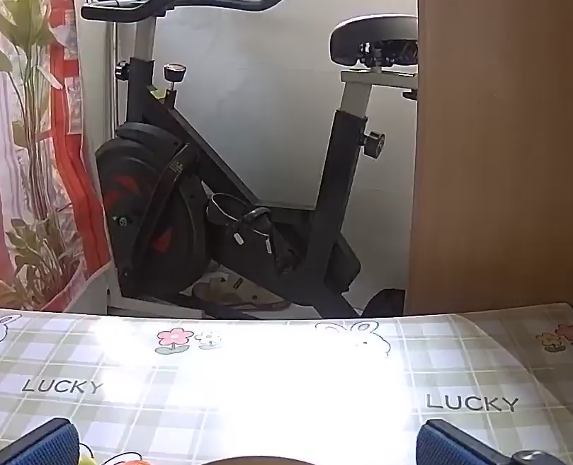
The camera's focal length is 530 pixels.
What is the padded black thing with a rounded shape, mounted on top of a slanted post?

A bike seat

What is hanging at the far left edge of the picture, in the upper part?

A curtain with a plant print

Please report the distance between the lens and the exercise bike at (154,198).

About 131.6 centimetres.

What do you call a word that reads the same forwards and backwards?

A palindrome

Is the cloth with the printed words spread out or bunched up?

Spread out

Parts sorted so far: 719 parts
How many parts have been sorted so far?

719 parts

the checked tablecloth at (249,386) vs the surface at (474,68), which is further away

The surface at (474,68).

